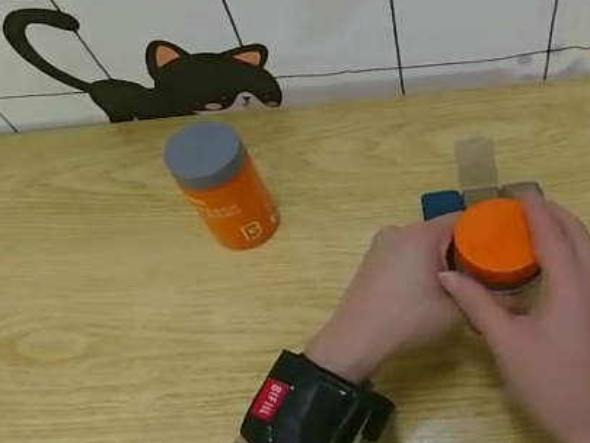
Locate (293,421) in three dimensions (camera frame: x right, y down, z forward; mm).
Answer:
(0, 115, 368)

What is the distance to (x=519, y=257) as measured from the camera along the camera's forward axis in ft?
1.19

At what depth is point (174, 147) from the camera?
453 millimetres

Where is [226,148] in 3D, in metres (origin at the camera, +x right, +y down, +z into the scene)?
(-0.043, -0.053, 0.450)

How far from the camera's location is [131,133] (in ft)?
2.09

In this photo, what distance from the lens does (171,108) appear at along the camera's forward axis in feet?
2.01

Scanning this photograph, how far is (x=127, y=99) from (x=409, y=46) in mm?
246

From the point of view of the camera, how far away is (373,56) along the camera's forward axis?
53.8 cm

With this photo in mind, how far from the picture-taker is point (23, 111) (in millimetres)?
626

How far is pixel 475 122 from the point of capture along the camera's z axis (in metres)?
0.55

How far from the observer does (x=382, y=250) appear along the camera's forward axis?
395 mm

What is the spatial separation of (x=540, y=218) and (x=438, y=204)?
140 mm

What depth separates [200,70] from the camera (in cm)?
56.5

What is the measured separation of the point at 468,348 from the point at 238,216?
18.5 centimetres

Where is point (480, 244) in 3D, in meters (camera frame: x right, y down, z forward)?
(0.101, 0.014, 0.372)
